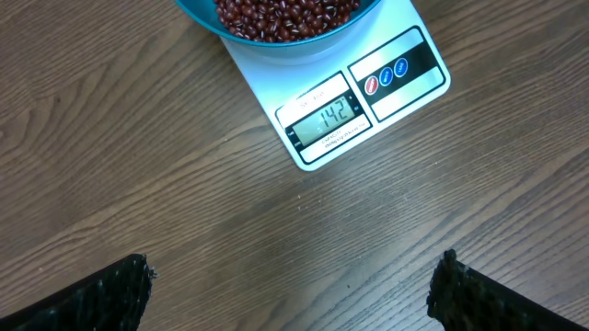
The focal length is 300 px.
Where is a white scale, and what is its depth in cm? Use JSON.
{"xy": [332, 97], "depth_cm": 25.6}
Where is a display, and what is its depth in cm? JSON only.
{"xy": [328, 119], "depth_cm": 25.9}
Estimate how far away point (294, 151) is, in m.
0.263
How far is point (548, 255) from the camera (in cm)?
26.8
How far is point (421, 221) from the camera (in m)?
0.275
